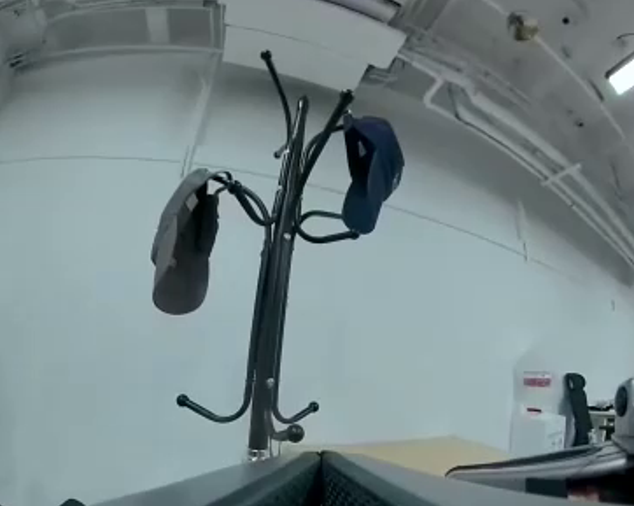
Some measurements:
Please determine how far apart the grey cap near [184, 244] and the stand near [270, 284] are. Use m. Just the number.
0.2

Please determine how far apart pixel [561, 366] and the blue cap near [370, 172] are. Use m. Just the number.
2.8

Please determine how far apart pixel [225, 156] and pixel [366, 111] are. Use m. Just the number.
1.2

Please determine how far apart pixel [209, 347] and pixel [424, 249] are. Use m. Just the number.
1.5

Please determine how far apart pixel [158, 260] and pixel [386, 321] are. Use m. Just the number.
1.3

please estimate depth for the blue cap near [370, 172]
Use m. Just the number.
0.5

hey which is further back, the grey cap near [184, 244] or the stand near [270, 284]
grey cap

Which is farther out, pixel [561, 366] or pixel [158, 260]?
pixel [561, 366]

